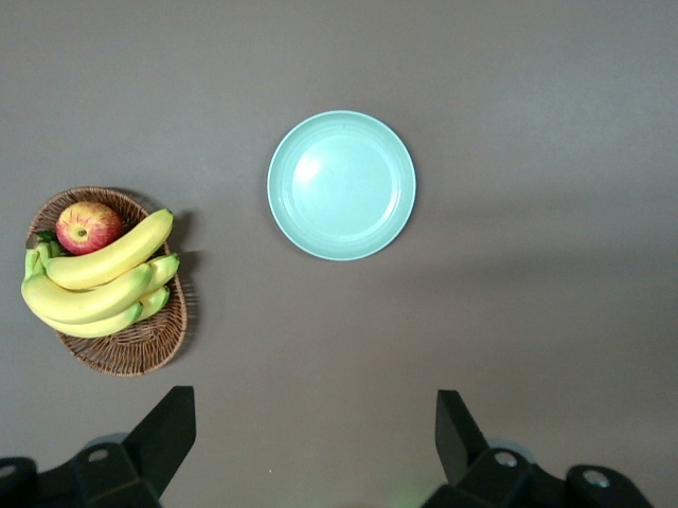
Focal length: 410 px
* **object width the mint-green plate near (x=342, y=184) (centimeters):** 19.6
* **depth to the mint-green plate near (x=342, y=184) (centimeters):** 56.7
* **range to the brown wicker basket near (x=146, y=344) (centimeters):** 61.5
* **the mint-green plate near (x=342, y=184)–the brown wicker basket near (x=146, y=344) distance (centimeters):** 37.8
